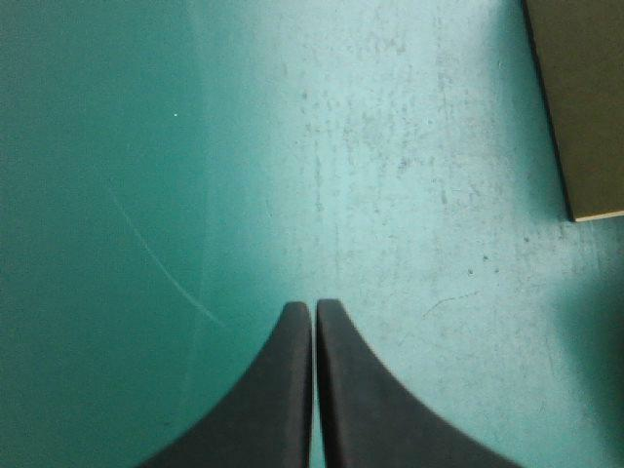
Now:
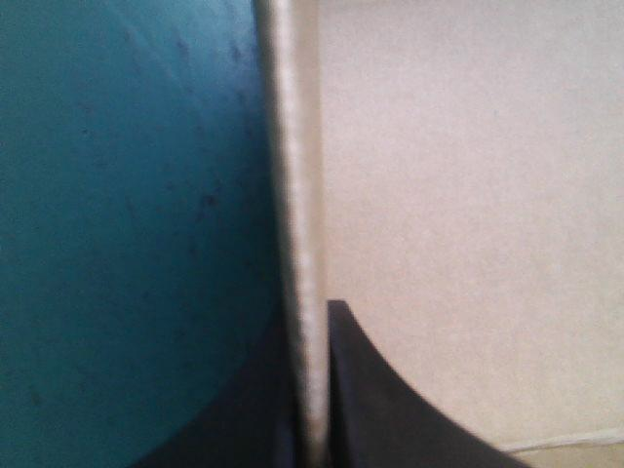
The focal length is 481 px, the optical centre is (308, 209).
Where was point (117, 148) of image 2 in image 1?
[516, 68]
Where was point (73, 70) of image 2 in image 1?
[502, 30]
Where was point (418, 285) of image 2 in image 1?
out of view
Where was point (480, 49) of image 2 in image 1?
out of view
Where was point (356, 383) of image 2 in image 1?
on the gripper
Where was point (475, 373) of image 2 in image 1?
out of view
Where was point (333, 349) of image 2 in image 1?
on the gripper
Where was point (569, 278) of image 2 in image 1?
out of view
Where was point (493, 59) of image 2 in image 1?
out of view
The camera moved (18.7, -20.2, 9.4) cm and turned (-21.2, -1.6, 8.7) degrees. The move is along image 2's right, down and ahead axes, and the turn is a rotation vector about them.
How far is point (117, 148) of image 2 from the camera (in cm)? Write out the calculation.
In image 1: (516, 68)
Lens distortion: small
With the camera's turn undone = (516, 68) rotated by (21.2, 1.6, -8.7) degrees = (537, -207)
Shift in x = 537 - 117 = 420 px
Pixels from centre = 537 - 308 = 229 px
Depth = (focal length * move right - pixels from centre * move ahead) / shift = (481 * 18.7 - 229 * 9.4) / 420 = (8994.7 - 2152.6) / 420 = 6842.1 / 420 = 16.3 cm
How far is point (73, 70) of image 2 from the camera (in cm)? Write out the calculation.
In image 1: (502, 30)
Lens distortion: small
With the camera's turn undone = (502, 30) rotated by (21.2, 1.6, -8.7) degrees = (519, -263)
Shift in x = 519 - 73 = 446 px
Pixels from centre = 519 - 308 = 211 px
Depth = (focal length * move right - pixels from centre * move ahead) / shift = (481 * 18.7 - 211 * 9.4) / 446 = (8994.7 - 1983.4) / 446 = 7011.3 / 446 = 15.7 cm
